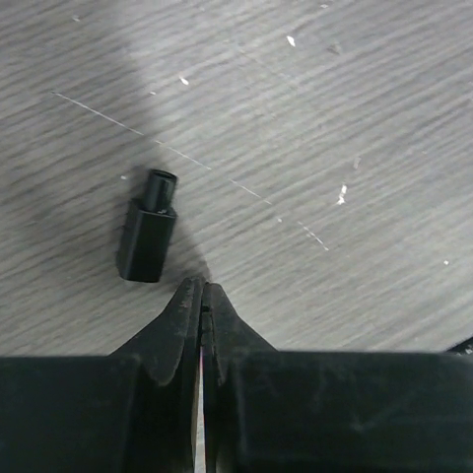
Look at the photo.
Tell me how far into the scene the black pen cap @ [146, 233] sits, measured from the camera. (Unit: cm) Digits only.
12.7

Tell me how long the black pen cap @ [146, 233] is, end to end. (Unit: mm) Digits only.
35

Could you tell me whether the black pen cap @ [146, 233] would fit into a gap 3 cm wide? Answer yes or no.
Yes.

